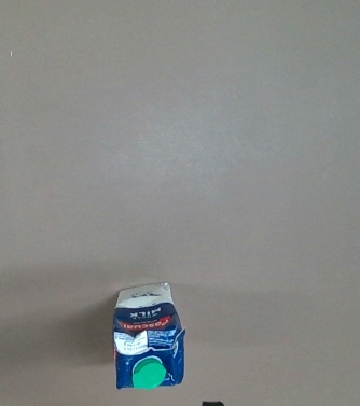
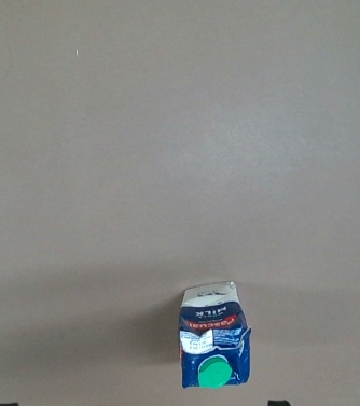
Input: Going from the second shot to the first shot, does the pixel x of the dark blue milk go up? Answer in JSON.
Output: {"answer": "no"}
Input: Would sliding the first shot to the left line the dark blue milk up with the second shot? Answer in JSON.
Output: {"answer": "no"}
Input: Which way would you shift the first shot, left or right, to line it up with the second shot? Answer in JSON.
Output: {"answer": "right"}
